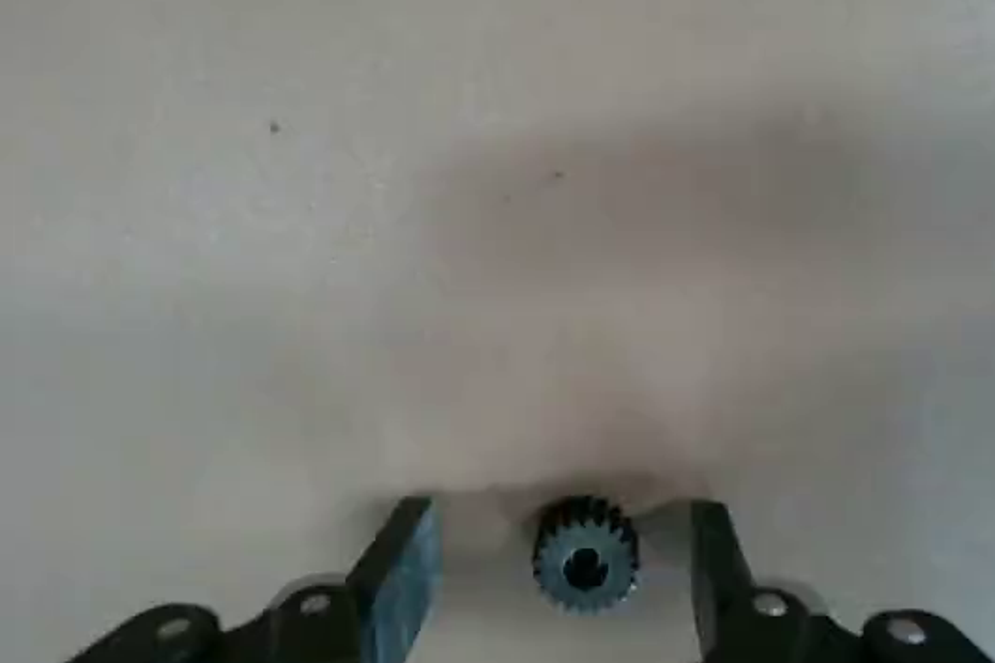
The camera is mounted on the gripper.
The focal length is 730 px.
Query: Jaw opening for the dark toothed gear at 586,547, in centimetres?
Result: 2.1 cm
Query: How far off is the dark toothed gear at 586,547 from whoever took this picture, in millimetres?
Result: 145 mm
